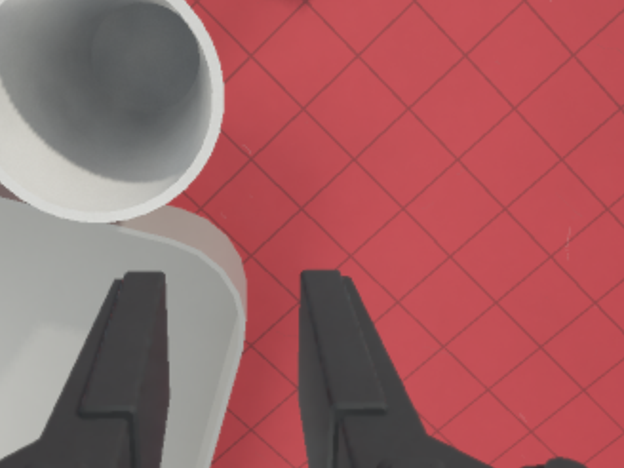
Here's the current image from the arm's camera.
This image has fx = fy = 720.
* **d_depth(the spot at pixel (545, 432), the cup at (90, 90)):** 87 mm
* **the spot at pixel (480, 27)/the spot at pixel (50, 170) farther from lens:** the spot at pixel (480, 27)
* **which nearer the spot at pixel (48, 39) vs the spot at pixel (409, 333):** the spot at pixel (48, 39)
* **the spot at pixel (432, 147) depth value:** 304 mm
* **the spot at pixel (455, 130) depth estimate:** 302 mm
